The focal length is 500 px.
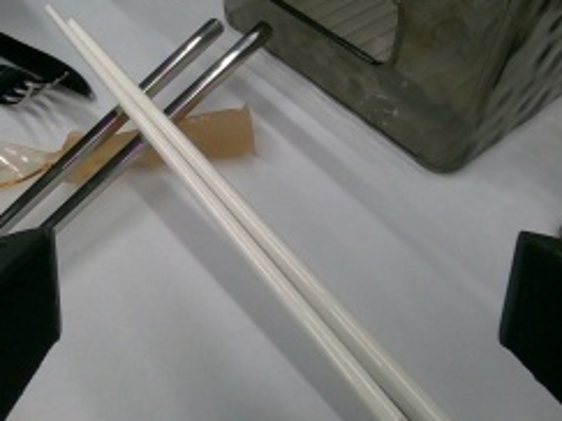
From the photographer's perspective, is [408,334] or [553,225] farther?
[553,225]

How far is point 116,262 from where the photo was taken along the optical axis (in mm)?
177

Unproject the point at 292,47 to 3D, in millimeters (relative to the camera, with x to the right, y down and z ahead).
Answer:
(5, -74, 230)

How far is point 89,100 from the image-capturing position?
22.9 centimetres

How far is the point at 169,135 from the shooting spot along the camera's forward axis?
0.593 ft

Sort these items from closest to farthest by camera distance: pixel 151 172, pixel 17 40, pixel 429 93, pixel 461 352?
pixel 461 352, pixel 429 93, pixel 151 172, pixel 17 40

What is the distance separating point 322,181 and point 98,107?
0.11 metres

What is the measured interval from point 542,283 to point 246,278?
0.339 ft

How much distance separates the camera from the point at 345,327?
159 mm

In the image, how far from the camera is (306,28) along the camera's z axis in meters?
0.21

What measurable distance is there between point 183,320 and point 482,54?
0.13 m

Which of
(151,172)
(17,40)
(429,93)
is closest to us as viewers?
(429,93)

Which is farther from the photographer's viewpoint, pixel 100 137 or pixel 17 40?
pixel 17 40

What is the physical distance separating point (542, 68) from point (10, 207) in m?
0.20

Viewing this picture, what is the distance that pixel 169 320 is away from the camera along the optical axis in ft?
0.54

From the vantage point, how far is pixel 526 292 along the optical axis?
90 millimetres

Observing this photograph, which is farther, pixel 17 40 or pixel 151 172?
pixel 17 40

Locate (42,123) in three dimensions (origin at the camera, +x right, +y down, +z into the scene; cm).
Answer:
(-11.0, -4.0, 22.1)

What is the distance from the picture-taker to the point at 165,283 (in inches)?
6.78

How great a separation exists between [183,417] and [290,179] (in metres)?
0.10

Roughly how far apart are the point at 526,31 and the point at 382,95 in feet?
0.18

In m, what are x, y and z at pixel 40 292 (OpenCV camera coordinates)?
(-0.039, 0.013, 0.078)

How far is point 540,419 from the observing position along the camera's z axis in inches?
5.83
